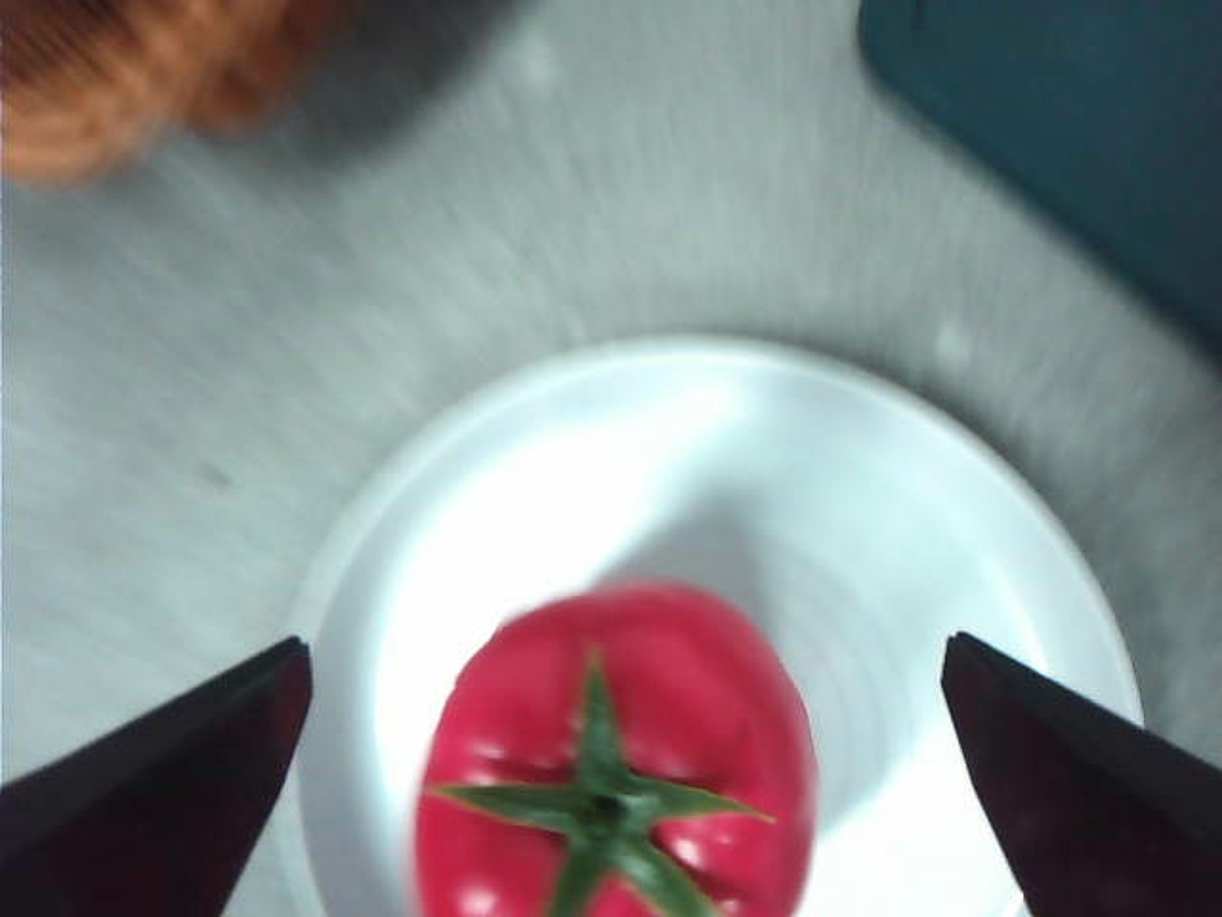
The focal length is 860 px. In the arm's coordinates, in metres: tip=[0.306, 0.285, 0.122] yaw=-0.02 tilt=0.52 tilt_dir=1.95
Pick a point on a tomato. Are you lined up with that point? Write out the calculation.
Tomato: pixel (617, 755)
Going straight down, the gripper lands at: (664, 643)
Offset right in the picture ≈ -0.007 m
Offset up in the picture ≈ -0.017 m
Picture right, in the arm's axes = (cos(yaw), sin(yaw)) = (cos(-0.02), sin(-0.02)) = (1.000, -0.020)
Picture up, in the arm's axes = (-sin(yaw), cos(yaw)) = (0.020, 1.000)
Move = offset right × picture right + offset up × picture up = -0.007 × (1.000, -0.020) + (-0.017) × (0.020, 1.000) = (-0.007, -0.017) m
Target = tip + move = (0.306, 0.285) + (-0.007, -0.017) = (0.299, 0.268) m
Length of the move = √((-0.007)² + (-0.017)²) = 0.018 m
Lined up (within 0.02 m)? 0.018 < 0.02, so yes
